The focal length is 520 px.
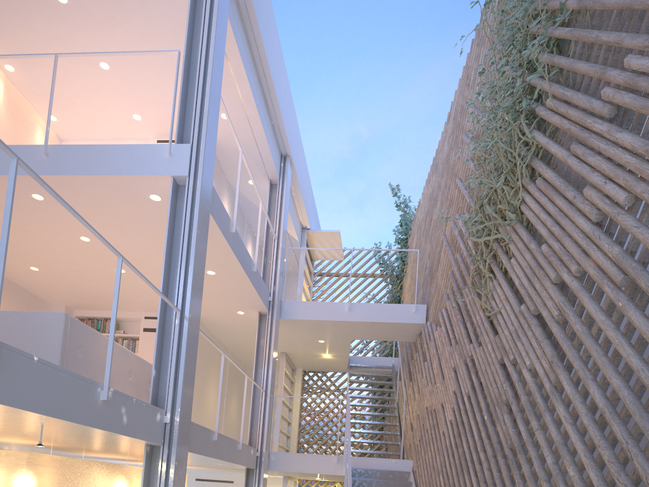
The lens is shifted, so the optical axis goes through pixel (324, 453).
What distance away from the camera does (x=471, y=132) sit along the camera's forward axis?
9.09 feet

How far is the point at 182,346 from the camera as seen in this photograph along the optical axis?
248 centimetres

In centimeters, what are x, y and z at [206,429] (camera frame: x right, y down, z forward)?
(-69, -14, 305)

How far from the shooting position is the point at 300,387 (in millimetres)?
6287

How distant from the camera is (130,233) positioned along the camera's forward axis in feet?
10.5

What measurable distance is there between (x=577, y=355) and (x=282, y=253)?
3.41 m

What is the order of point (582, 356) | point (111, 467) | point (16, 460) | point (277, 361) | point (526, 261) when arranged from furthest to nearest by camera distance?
point (277, 361) > point (111, 467) > point (16, 460) > point (526, 261) > point (582, 356)

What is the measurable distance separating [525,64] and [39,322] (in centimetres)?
230

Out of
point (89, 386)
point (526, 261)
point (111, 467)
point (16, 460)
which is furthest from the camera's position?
point (111, 467)

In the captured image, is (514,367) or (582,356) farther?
(514,367)

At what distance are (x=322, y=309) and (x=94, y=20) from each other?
2365 millimetres

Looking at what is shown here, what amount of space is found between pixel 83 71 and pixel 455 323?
2977 millimetres

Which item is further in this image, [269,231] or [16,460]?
[269,231]

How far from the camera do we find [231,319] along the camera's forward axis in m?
4.68

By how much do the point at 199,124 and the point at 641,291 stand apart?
7.41 feet

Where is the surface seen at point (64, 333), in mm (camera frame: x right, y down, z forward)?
(-1100, -505, 2206)

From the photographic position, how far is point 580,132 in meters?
1.64

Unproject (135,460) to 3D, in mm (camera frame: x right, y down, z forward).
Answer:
(-1567, 61, 4318)

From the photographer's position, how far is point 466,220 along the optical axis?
2710 mm

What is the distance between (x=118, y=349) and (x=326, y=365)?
3.60 metres

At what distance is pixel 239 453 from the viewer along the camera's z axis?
3.78 metres

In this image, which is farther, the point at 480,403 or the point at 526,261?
the point at 480,403

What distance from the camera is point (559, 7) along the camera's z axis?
1836 millimetres
